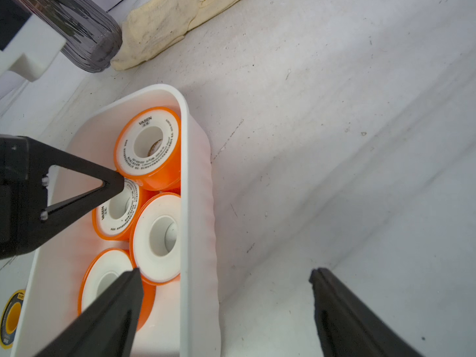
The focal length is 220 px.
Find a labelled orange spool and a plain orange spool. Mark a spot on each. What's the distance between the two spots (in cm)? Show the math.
Labelled orange spool: at (146, 154), depth ≈ 20.8 cm
Plain orange spool: at (153, 292), depth ≈ 20.3 cm
Gap in the image plane ≈ 11.9 cm
Depth gap = 20.8 - 20.3 = 0.5 cm
Straight-line distance = sqrt(gap in the image plane^2 + depth gap^2) = sqrt(11.9^2 + 0.5^2) = 11.9 cm
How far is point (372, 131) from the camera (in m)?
0.173
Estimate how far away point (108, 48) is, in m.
0.382
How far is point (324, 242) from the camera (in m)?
0.162
